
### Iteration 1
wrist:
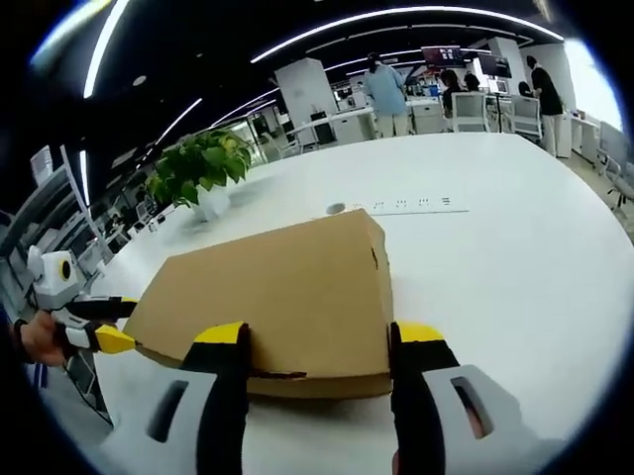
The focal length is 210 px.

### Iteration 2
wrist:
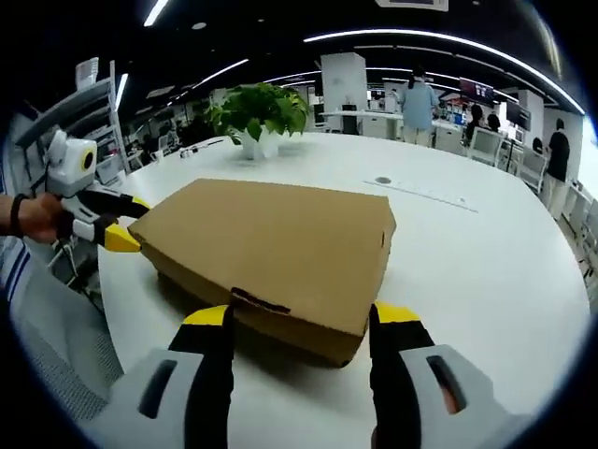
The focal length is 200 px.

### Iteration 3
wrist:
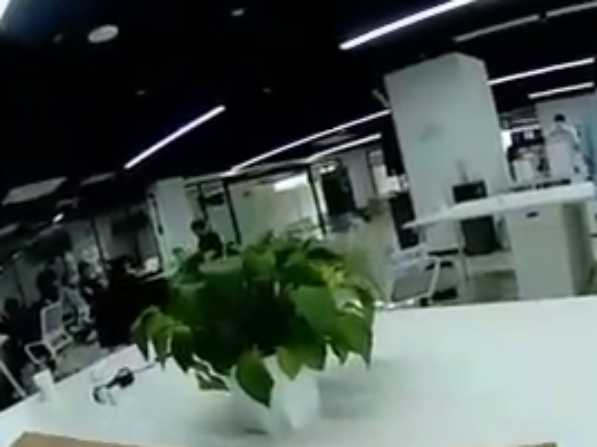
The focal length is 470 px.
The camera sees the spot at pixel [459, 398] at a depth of 59 centimeters.
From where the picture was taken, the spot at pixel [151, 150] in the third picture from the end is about 428 centimeters away.
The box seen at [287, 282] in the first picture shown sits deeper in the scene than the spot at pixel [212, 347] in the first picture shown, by 6 centimeters.
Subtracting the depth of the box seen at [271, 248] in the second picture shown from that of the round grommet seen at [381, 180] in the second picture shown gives 31 centimeters.
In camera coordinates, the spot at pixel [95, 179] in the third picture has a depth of 620 centimeters.
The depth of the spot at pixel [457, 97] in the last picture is 535 centimeters.
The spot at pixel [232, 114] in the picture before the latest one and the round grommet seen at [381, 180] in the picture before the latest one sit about 49 centimeters from each other.
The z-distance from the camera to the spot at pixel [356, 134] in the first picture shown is 269 centimeters.
